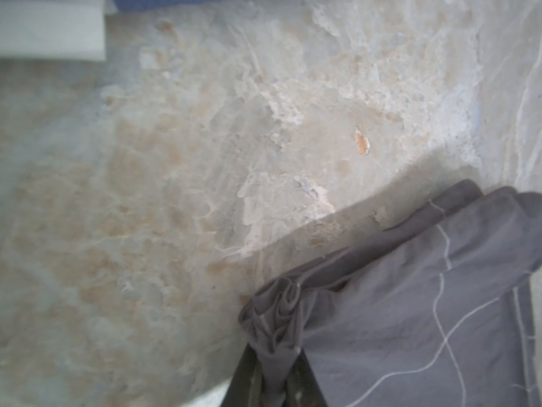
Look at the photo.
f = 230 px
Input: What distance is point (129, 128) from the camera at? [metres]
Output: Its depth is about 0.075 m.
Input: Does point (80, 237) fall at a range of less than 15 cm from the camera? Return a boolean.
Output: true
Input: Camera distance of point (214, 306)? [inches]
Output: Around 3.4 in.
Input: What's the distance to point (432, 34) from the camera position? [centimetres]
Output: 11.2 cm or so.
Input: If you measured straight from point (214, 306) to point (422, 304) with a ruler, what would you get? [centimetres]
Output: Estimated: 10.2 cm.
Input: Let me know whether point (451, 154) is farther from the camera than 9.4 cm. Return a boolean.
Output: true
